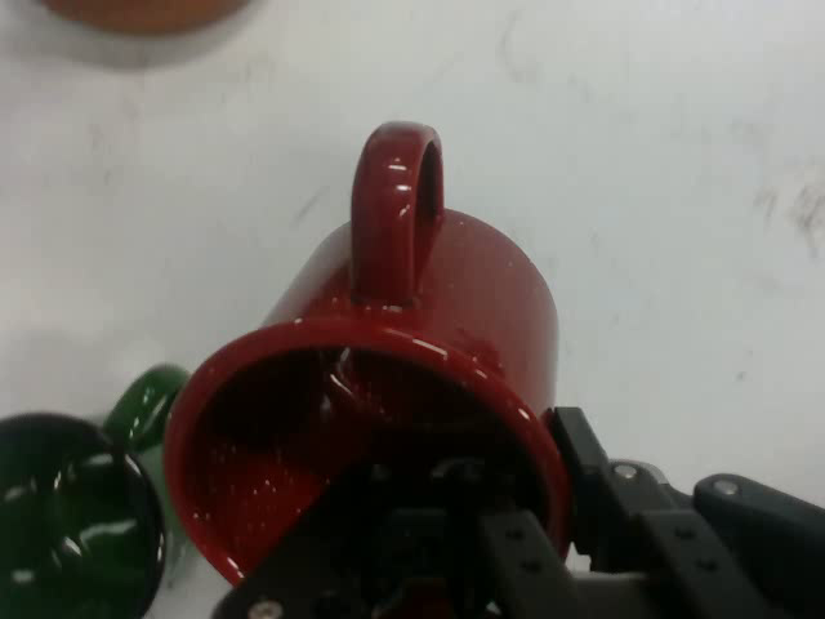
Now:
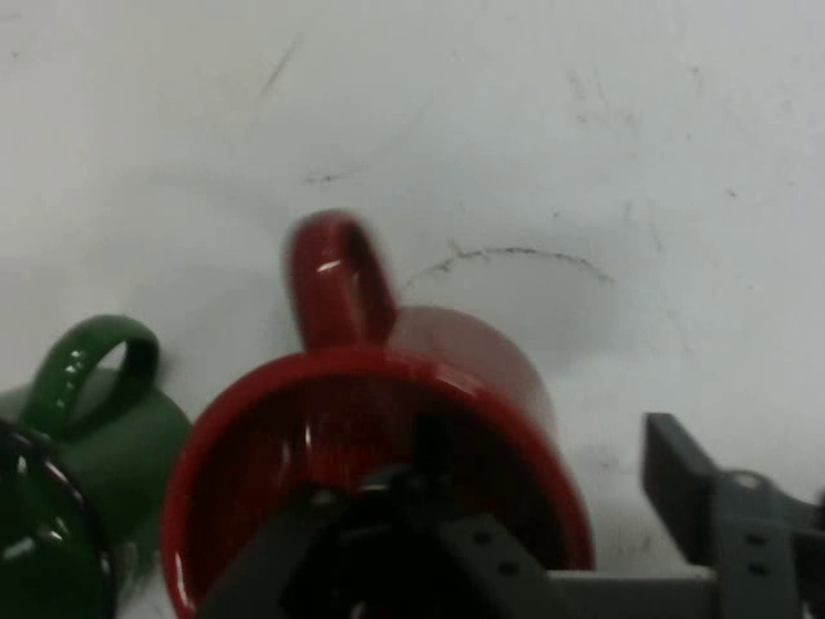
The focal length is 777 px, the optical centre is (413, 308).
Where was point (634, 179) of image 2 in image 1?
[556, 298]
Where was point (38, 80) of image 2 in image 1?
[122, 191]
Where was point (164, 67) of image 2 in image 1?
[223, 192]
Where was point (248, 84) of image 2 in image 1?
[285, 209]
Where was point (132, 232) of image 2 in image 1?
[180, 309]
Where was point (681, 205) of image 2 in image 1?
[587, 319]
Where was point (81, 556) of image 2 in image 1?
[97, 573]
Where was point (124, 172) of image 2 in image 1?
[181, 264]
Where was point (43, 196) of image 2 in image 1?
[112, 277]
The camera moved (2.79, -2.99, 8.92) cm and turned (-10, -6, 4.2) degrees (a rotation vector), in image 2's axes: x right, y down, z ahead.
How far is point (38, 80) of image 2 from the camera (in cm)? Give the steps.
Match in image 1: (122, 191)
Lens distortion: small
With the camera's turn undone = (122, 191) rotated by (10, 6, -4.2) degrees = (189, 73)
Parallax in x = 189 - 38 = 151 px
Pixels from centre = 189 - 413 = -224 px
Depth = (focal length * move right - pixels from centre * move ahead) / parallax = (777 * 2.79 - (-224) * 8.92) / 151 = (2167.83 - (-1998.08)) / 151 = 4165.91 / 151 = 27.6 cm
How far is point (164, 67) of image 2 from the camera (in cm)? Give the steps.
Match in image 1: (223, 192)
Lens distortion: small
With the camera's turn undone = (223, 192) rotated by (10, 6, -4.2) degrees = (288, 64)
Parallax in x = 288 - 164 = 124 px
Pixels from centre = 288 - 413 = -125 px
Depth = (focal length * move right - pixels from centre * move ahead) / parallax = (777 * 2.79 - (-125) * 8.92) / 124 = (2167.83 - (-1115)) / 124 = 3282.83 / 124 = 26.5 cm
